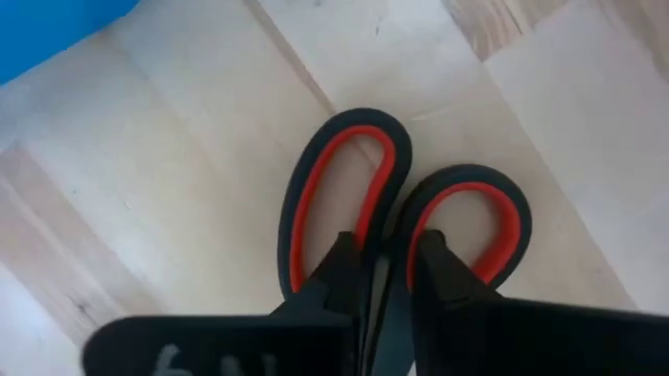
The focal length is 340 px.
what is distance of the spot at (x=503, y=29) to the camera
A) 3.4 in
B) 2.1 in

A

What's the depth to the spot at (x=390, y=348)?
A) 9.6 in
B) 6.2 in
C) 4.0 in

C

Depth to the tabletop at (x=188, y=157), please.
A) 3.8 in
B) 1.3 in
C) 2.2 in
D) 0.8 in

A

The scissors at (x=345, y=179) — depth?
A) 3.7 in
B) 20.8 in
C) 6.6 in
D) 11.8 in

A

Q: distance between the tabletop at (x=188, y=157) and the scissors at (x=345, y=179)?
A) 0.9 in
B) 1.8 in

B

the depth at the spot at (x=365, y=30)?
A) 5.8 in
B) 3.5 in

B

